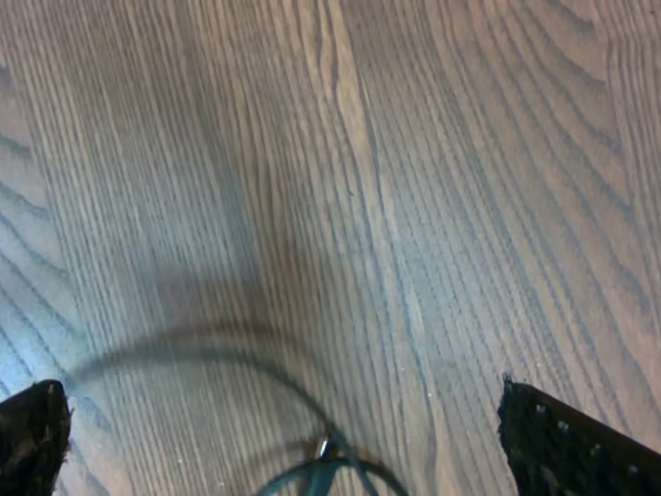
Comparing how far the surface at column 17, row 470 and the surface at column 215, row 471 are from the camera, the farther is the surface at column 215, row 471.
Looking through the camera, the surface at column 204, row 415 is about 22.0cm away.
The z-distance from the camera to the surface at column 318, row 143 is 22.1cm.
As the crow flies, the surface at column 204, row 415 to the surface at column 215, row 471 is 3.0cm.
